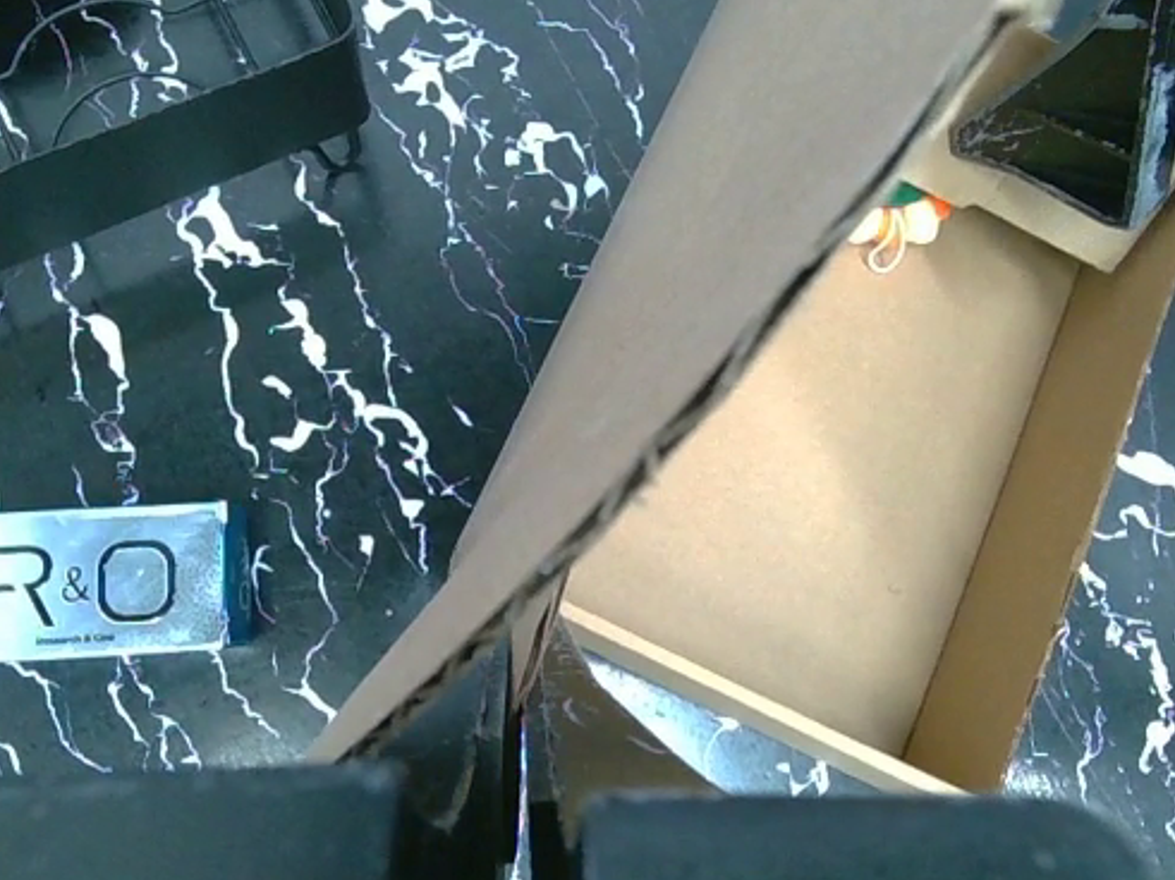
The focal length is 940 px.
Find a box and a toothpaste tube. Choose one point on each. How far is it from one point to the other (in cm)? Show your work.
Box: pixel (829, 505), depth ≈ 35.5 cm
Toothpaste tube: pixel (89, 582), depth ≈ 28.9 cm
Offset in the image plane ≈ 25.2 cm
Depth offset = 35.5 - 28.9 = 6.6 cm
Straight-line distance = sqrt(offset in the image plane^2 + depth offset^2) = sqrt(25.2^2 + 6.6^2) = 26.0 cm
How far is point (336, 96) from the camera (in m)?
0.31
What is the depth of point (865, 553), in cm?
35.3
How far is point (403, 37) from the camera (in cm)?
37.3
